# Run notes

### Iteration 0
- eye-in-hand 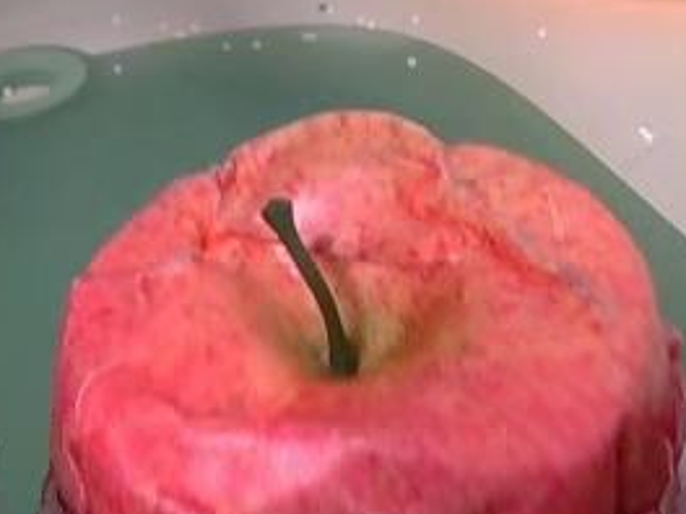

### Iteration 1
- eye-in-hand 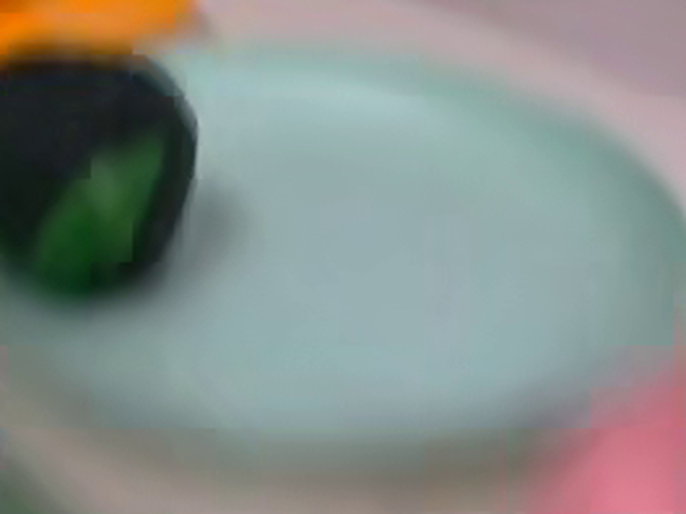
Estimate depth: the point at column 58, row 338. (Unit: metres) The camera is 0.227 metres from the point at column 58, row 338.
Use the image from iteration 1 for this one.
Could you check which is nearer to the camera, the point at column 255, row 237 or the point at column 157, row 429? The point at column 157, row 429, it seems.
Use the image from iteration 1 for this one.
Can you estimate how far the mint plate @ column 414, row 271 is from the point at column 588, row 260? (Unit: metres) About 0.043 metres, straight-line.
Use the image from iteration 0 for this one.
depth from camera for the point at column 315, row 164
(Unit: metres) It's 0.115 metres away.
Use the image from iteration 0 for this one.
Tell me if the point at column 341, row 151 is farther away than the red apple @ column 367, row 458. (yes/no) yes
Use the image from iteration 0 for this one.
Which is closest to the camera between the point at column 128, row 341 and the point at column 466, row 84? Looks like the point at column 128, row 341.
